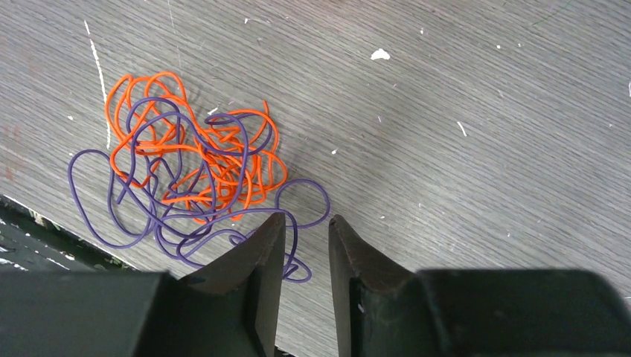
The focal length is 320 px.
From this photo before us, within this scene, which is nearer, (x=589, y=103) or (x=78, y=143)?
(x=589, y=103)

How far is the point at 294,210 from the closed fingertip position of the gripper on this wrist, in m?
0.051

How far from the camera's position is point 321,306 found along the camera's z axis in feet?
0.669

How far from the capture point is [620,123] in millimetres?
184

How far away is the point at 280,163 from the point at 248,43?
2.95 inches

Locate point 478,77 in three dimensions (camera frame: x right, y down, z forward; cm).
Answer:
(9.8, -6.1, 18.7)

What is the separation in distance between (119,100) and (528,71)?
247mm

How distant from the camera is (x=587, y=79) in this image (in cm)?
18.3

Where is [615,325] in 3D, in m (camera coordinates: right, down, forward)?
(0.029, 0.014, 0.031)

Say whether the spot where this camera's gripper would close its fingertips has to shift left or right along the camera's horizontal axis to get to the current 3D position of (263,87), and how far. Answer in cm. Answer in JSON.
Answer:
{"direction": "left", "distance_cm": 2.6}

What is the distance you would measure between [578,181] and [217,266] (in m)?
0.211

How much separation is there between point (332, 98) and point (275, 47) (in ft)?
0.150

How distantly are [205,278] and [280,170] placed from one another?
128mm

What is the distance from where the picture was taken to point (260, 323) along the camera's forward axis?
3.11 inches

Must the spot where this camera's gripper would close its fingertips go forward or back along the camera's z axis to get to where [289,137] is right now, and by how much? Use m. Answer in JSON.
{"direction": "forward", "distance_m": 0.047}

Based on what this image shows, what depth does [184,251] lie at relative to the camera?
207mm

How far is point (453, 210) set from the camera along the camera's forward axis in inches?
7.63

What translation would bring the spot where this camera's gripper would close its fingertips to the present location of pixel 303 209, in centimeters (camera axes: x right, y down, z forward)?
(-0.2, -0.1, 5.0)

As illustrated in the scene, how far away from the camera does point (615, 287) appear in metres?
0.191

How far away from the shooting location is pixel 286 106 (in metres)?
0.195

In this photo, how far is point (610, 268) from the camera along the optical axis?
0.191m

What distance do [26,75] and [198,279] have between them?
0.223 metres

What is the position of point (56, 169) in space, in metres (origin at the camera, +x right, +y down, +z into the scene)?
(-0.167, -0.008, 0.208)
